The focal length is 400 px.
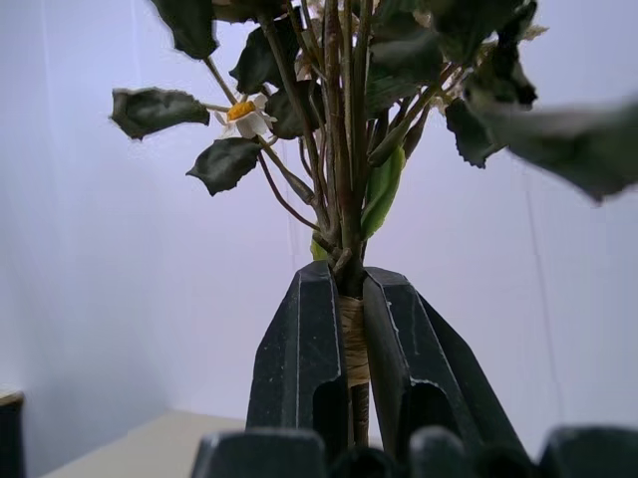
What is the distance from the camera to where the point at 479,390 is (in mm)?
62

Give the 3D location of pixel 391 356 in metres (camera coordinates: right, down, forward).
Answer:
(0.013, 0.020, 0.068)

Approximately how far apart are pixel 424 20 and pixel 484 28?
17 mm

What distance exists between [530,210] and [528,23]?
0.51 m

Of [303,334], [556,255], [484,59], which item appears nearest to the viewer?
[303,334]

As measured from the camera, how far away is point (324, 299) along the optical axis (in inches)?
3.02

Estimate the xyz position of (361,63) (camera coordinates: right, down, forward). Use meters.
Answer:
(0.012, -0.043, 0.097)

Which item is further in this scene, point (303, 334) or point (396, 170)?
point (396, 170)

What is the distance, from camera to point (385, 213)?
0.11 meters

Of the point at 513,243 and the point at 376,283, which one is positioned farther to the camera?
the point at 513,243

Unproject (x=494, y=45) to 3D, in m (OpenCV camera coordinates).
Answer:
(0.045, -0.048, 0.096)

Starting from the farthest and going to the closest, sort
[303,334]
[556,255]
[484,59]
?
[556,255]
[484,59]
[303,334]

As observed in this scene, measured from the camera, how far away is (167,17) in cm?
10.0

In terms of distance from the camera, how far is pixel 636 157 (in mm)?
73

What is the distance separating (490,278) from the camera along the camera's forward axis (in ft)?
1.87

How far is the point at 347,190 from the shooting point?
103 mm

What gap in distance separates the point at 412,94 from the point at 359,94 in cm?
1.4

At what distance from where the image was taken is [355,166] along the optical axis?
4.03 inches

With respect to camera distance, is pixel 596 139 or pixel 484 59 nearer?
pixel 596 139

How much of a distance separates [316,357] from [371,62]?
7.3cm

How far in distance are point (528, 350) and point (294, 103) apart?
569 mm

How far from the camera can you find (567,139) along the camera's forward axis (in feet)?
0.26

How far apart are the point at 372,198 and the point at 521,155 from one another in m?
0.04
